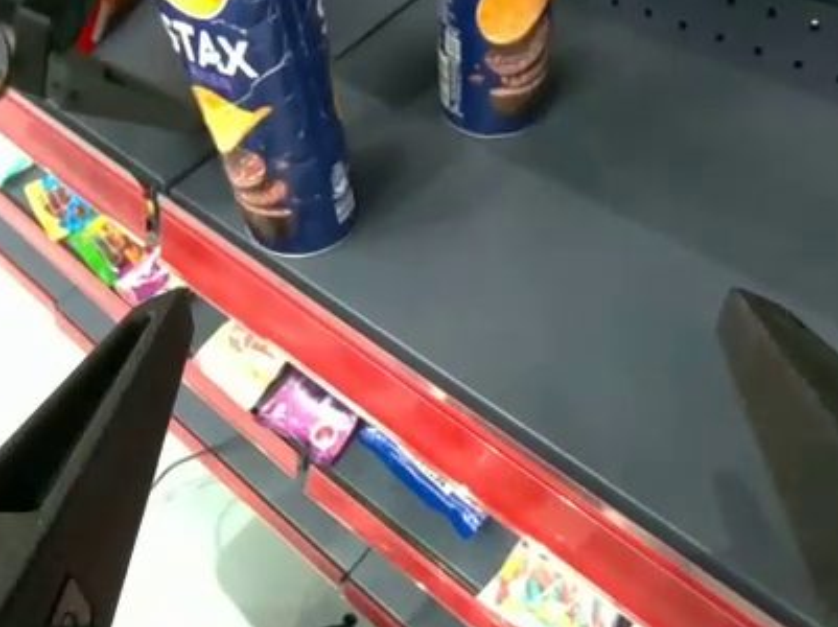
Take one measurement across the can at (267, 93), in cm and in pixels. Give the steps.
True size: about 5.8 cm
Endpoints: (203, 116), (329, 71)
Size in the image = sqrt((329 - 203)^2 + (116 - 71)^2) = 134 px
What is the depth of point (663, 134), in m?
0.397
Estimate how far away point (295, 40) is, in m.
0.264
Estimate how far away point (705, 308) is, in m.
0.330
